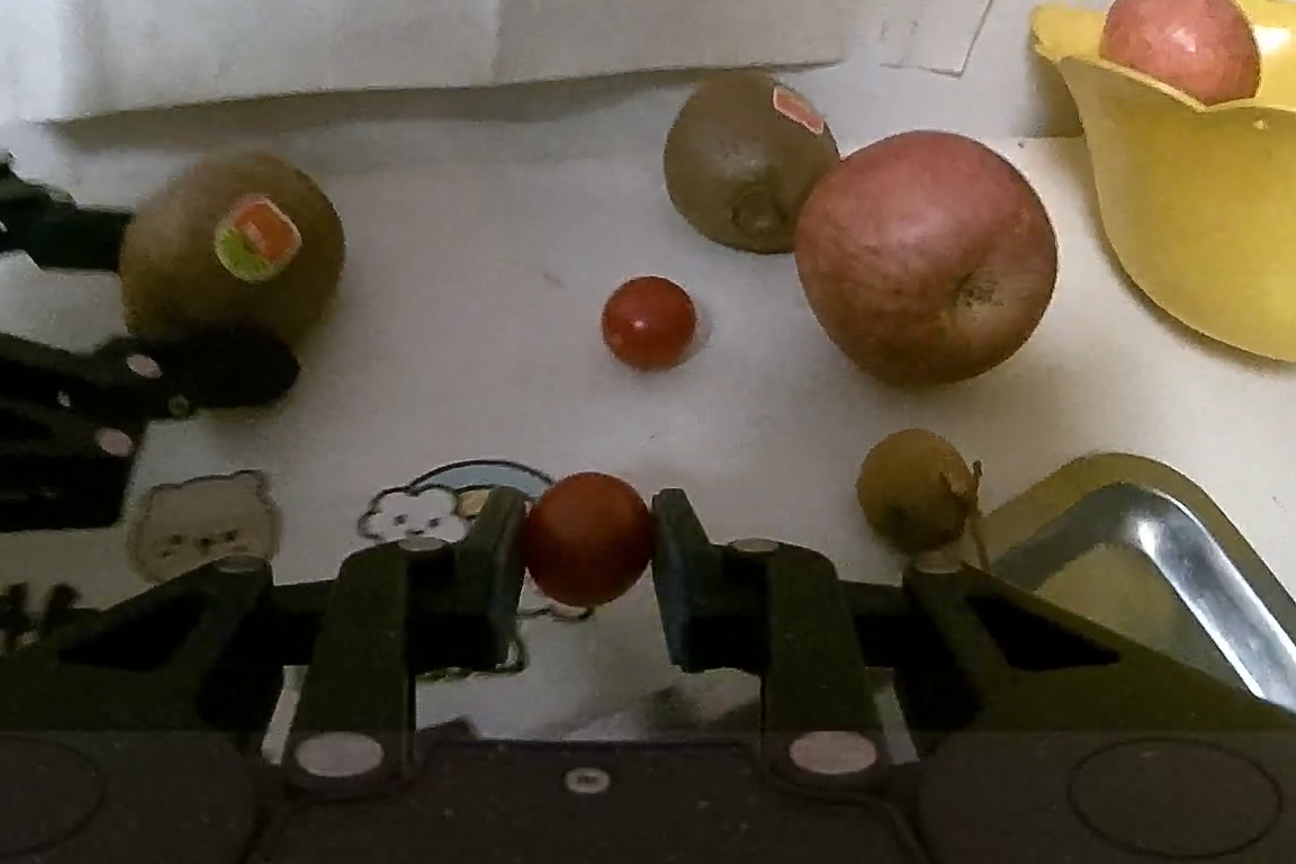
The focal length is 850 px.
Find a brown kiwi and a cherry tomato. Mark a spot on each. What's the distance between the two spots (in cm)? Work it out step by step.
Brown kiwi: at (749, 151), depth: about 24.2 cm
Cherry tomato: at (649, 318), depth: about 22.0 cm
Gap in the image plane: about 5.8 cm
Depth gap = 24.2 - 22.0 = 2.2 cm
Distance = sqrt(gap in the image plane^2 + depth gap^2) = sqrt(5.8^2 + 2.2^2) = 6.2 cm
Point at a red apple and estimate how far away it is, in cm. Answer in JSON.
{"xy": [925, 242], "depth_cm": 19.3}
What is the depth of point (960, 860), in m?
0.042
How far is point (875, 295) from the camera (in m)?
0.200
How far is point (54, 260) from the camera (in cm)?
20.1
